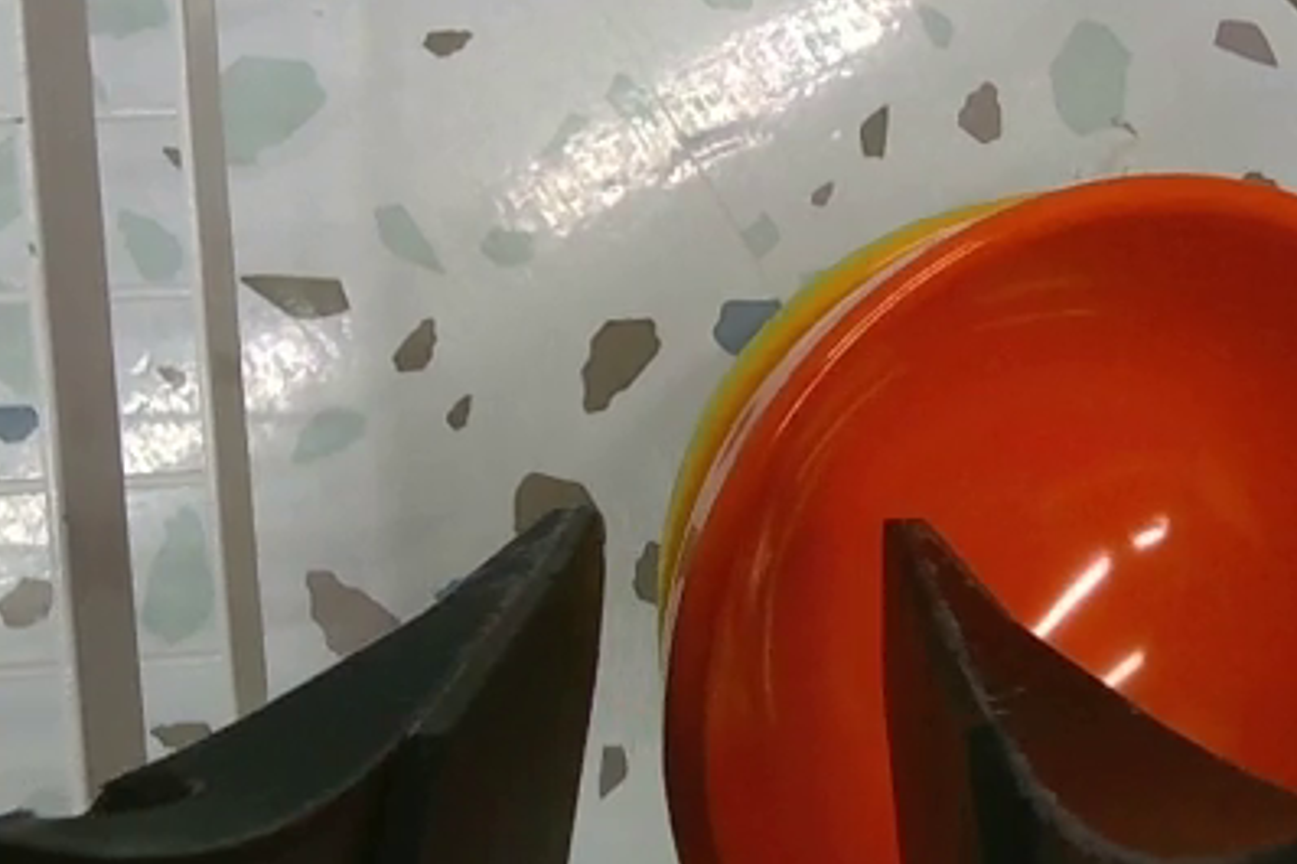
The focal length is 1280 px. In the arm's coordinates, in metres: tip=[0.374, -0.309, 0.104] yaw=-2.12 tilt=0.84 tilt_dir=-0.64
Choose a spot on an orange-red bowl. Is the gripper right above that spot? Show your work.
Orange-red bowl: at (1213, 435)
Spot straight below the gripper: (739, 543)
Gap right in the picture ≈ 0.062 m
Gap up in the picture ≈ 0.011 m
Picture right, in the arm's axes = (cos(yaw), sin(yaw)) = (cos(-2.12), sin(-2.12)) = (-0.522, -0.853)
Picture up, in the arm's axes = (-sin(yaw), cos(yaw)) = (0.853, -0.522)
Move = gap right × picture right + gap up × picture up = 0.062 × (-0.522, -0.853) + 0.011 × (0.853, -0.522) = (-0.023, -0.059) m
Goal = tip + move = (0.374, -0.309) + (-0.023, -0.059) = (0.351, -0.368) m
Distance to move = √((-0.023)² + (-0.059)²) = 0.063 m
Lined up (within 0.02 m)? 0.063 ≥ 0.02, so no
